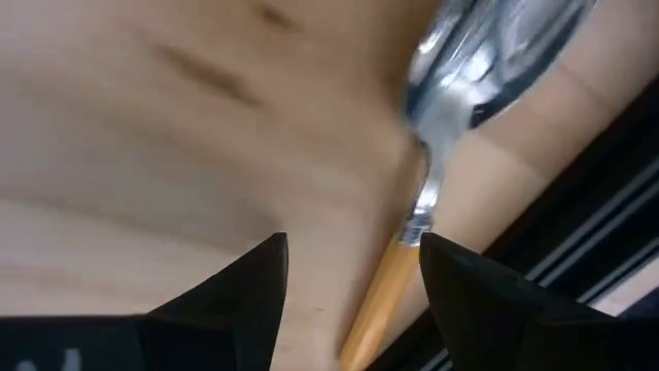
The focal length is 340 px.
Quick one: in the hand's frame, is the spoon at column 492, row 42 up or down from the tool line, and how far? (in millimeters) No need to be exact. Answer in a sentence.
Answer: Jog 61 mm up.
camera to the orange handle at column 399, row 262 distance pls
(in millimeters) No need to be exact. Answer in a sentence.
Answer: It's roughly 149 mm from the lens.
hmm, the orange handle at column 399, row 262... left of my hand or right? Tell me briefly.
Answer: From what I can see, right.
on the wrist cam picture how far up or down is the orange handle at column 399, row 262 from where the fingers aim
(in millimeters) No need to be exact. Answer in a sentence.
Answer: Shift 27 mm down to line up.
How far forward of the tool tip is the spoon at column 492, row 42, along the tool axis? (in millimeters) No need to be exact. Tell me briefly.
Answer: Close to 6 mm.
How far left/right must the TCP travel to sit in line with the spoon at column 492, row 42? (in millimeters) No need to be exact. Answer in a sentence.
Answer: It's 36 mm right.
